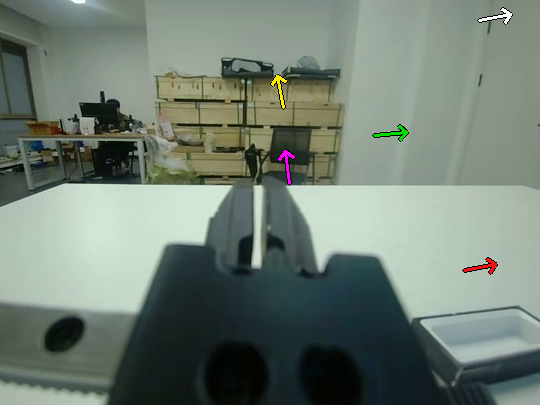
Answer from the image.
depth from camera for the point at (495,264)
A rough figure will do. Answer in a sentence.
Its depth is about 0.3 metres.

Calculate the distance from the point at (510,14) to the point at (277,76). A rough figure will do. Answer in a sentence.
That's roughly 1.9 metres.

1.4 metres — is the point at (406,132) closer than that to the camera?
no

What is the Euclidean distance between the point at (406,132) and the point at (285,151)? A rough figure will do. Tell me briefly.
Looks like 1.1 metres.

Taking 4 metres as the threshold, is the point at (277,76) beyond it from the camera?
no

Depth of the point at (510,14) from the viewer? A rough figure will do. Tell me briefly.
Roughly 1.7 metres.

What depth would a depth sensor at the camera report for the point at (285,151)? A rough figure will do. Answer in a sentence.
The camera is 2.4 metres from the point at (285,151).

